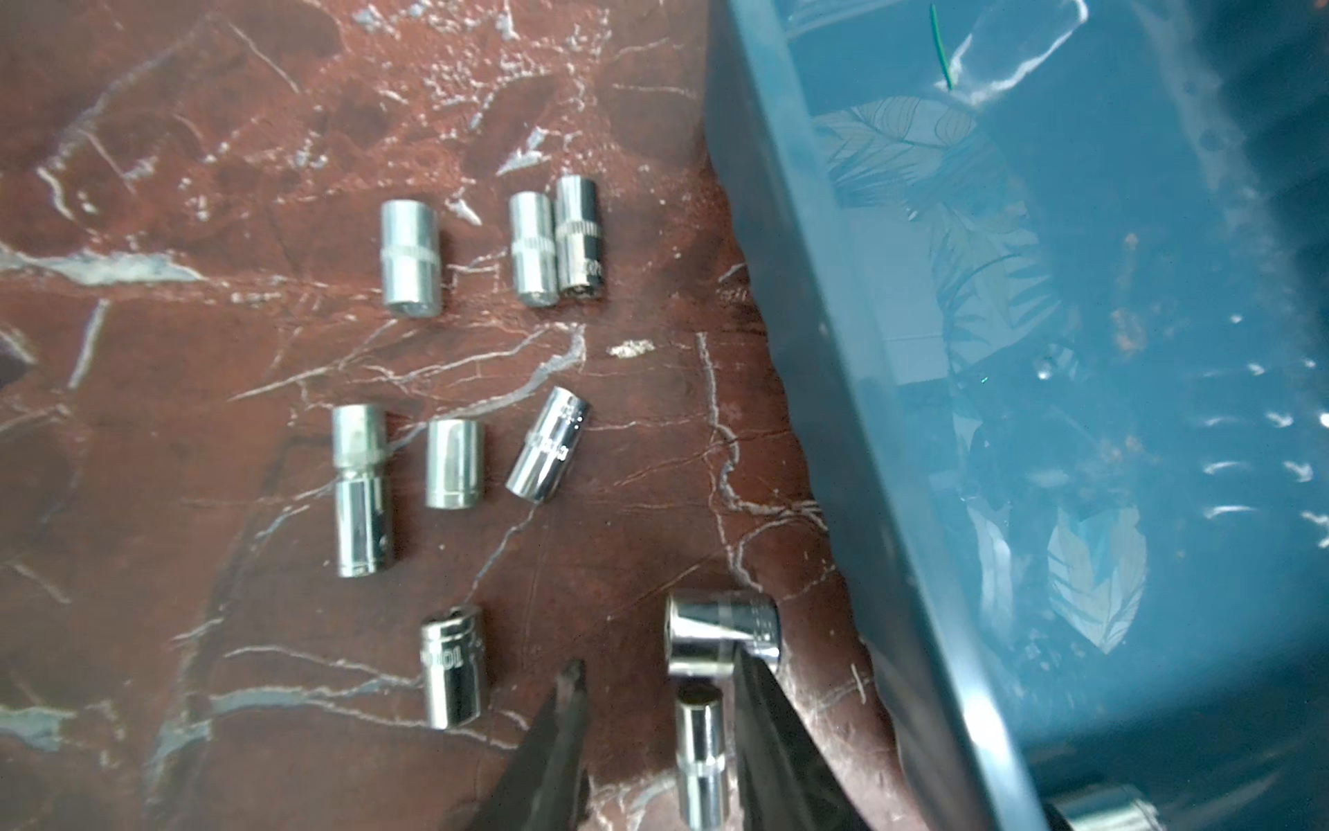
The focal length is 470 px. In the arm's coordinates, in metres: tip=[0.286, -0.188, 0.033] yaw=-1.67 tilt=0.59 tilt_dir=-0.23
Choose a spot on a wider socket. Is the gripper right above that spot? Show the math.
Wider socket: at (719, 632)
Going straight down, the gripper lands at: (658, 645)
Error right in the image: about 0.015 m
Error up in the image: about 0.003 m
Image right, in the arm's axes = (cos(yaw), sin(yaw)) = (cos(-1.67), sin(-1.67)) = (-0.099, -0.995)
Image up, in the arm's axes = (-sin(yaw), cos(yaw)) = (0.995, -0.099)
Move = error right * image right + error up * image up = 0.015 * (-0.099, -0.995) + 0.003 * (0.995, -0.099) = (0.002, -0.015) m
Target = tip + move = (0.286, -0.188) + (0.002, -0.015) = (0.288, -0.203) m
Distance to move = sqrt(0.002^2 + (-0.015)^2) = 0.015 m
Lined up (within 0.02 m)? 0.015 < 0.02, so yes
